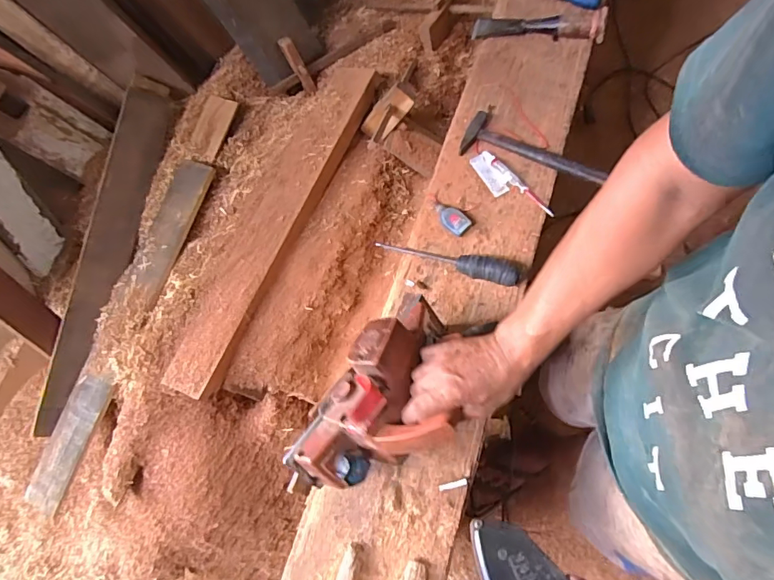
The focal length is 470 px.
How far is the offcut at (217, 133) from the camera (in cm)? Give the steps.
Edges: (224, 98), (198, 161)
Real size parallel to the image plane ≈ 15.7 cm
Size in pixels = √((224 - 198)² + (161 - 98)²) = 68 px
Depth = focal length × real size / size in pixels = 470 × 15.7 / 68 = 108.5 cm
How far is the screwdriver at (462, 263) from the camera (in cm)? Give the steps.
Edges: (375, 242), (525, 278)
Real size parallel to the image plane ≈ 24.7 cm
Size in pixels = √((525 - 375)² + (278 - 242)²) = 154 px
Depth = focal length × real size / size in pixels = 470 × 24.7 / 154 = 75.4 cm
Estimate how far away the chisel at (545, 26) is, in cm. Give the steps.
Edges: (473, 25), (605, 24)
Real size parallel to the image plane ≈ 25.1 cm
Size in pixels = √((605 - 473)² + (25 - 24)²) = 132 px
Depth = focal length × real size / size in pixels = 470 × 25.1 / 132 = 89.4 cm
